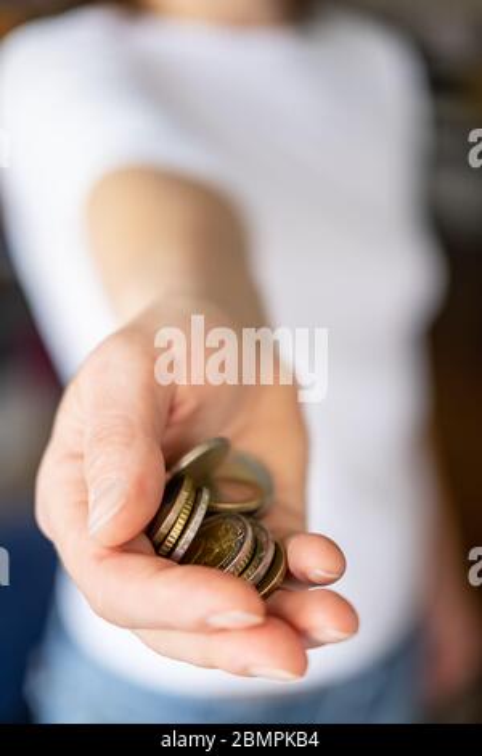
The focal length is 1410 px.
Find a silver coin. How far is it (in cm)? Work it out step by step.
Position in the image: (191, 525)
Edge pixels: (175, 560), (208, 489)
Size in the image = √((208 - 175)² + (560 - 489)²) = 78 px
True size ≈ 2.3 cm
Depth = focal length · true size / size in the image = 1410 · 2.3 / 78 = 41.6 cm
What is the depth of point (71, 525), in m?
0.417
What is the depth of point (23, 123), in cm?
59.4
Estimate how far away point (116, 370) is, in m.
0.433
